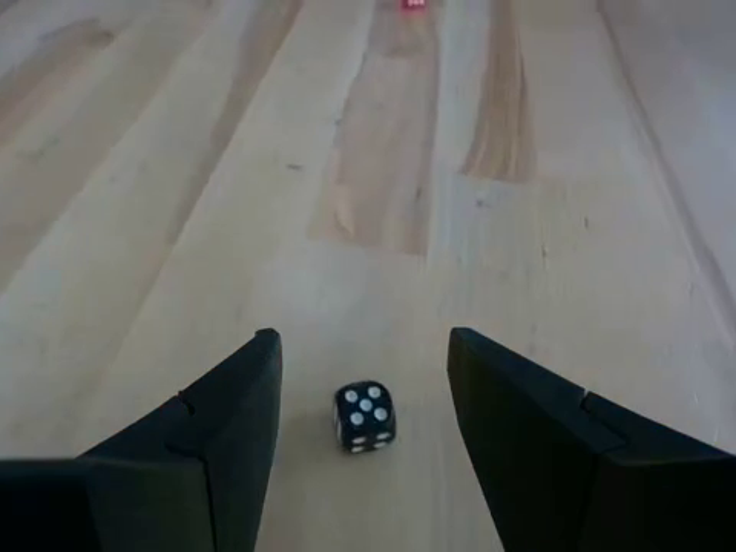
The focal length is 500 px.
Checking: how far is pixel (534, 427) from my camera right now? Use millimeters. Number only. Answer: 73
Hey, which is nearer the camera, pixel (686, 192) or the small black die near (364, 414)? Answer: small black die near (364, 414)
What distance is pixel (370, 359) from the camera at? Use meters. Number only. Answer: 0.148
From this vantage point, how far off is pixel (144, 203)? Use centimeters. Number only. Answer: 18.1
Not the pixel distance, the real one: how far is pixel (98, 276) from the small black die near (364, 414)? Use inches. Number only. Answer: 3.9
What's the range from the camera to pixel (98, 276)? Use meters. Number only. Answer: 0.157
